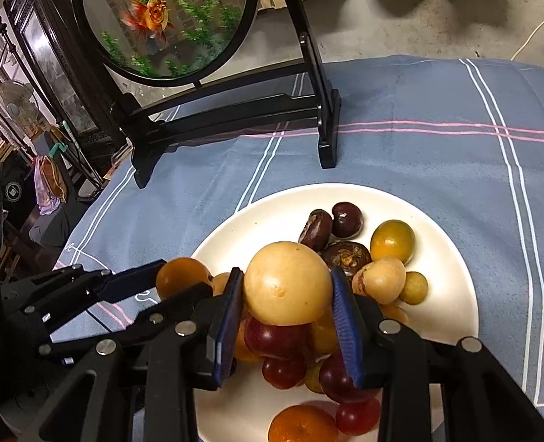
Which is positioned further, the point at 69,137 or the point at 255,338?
the point at 69,137

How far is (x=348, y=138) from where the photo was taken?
1.095 feet

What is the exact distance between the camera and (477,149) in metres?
0.23

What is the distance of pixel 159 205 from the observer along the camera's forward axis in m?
0.40

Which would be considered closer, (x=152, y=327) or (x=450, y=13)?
(x=152, y=327)

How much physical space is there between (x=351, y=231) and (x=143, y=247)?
10.84 inches

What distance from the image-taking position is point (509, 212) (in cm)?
18.5

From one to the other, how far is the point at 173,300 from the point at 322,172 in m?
0.24

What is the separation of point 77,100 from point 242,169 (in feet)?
4.84

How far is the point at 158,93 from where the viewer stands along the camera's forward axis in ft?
3.97

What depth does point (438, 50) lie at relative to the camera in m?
0.68

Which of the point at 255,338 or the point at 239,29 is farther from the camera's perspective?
the point at 239,29

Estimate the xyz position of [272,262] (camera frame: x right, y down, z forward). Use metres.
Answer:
(0.000, 0.017, 0.109)

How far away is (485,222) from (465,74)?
0.26 metres

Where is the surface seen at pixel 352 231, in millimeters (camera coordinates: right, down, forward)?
(69, 10, 234)

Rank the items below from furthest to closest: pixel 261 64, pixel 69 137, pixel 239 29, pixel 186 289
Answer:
pixel 69 137 > pixel 261 64 > pixel 239 29 > pixel 186 289

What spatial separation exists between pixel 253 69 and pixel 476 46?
823 millimetres

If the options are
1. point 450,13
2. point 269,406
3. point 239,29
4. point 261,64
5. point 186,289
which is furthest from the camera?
point 261,64

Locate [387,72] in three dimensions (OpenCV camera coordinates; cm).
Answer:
(18.4, -23.9, 37.7)

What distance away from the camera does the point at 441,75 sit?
12.57 inches

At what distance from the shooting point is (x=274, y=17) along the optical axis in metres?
0.78

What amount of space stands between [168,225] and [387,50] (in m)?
0.89

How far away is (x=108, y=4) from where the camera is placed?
0.25 m
